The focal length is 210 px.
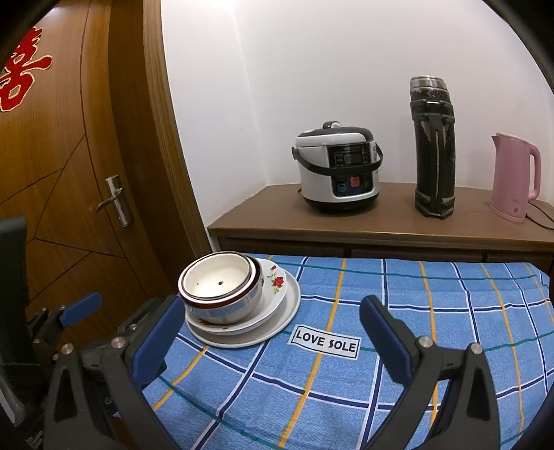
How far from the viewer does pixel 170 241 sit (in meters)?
0.56

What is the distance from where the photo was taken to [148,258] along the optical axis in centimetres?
61.1

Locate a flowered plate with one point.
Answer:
(275, 280)

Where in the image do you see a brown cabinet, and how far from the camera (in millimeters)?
(381, 228), 400 millimeters

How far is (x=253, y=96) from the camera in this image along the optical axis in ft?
2.36

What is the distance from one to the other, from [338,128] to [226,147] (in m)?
0.36

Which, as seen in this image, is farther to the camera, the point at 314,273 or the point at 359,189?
the point at 359,189

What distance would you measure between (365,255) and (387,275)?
0.09m

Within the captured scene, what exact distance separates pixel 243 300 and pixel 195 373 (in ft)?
0.42

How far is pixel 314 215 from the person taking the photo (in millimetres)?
520

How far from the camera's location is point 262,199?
716mm

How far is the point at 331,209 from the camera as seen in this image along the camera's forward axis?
500 mm

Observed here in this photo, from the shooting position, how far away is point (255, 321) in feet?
0.87

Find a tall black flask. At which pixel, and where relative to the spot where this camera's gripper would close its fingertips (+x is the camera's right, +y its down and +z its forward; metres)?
(434, 148), offset (0.337, -0.218, 0.182)

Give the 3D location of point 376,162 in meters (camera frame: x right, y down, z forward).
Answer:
(0.247, -0.173, 0.427)

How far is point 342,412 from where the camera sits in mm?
159

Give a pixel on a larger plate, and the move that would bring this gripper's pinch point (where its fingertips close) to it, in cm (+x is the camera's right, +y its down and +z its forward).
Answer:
(291, 305), offset (3.2, 7.2, 19.6)

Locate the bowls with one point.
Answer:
(221,283)

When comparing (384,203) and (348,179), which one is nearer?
(348,179)

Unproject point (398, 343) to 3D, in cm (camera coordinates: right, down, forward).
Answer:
(5.1, 4.2, 6.5)

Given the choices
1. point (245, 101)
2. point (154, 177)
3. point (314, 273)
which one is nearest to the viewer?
point (314, 273)

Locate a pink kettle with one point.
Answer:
(516, 177)

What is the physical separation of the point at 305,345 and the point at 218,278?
0.570 ft
